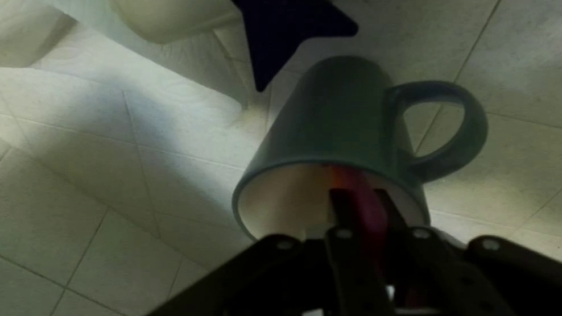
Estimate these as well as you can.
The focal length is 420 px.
**At what distance from the camera does the point at <482, 282> appear (inches)?**
3.8 inches.

**What's the distance from my viewpoint to the point at <87, 169> (inches)?**
15.6 inches.

**Depth reading at the point at <444, 256> (inches)?**
4.4 inches.

**Depth to the mug at pixel <337, 113>, please. Report lengths in inches.**
7.4 inches.

**Tell which is farther away: the point at <29, 208> or the point at <201, 121>.**
The point at <29, 208>.

**Camera distance of the point at <491, 1> (inches)?**
8.3 inches.

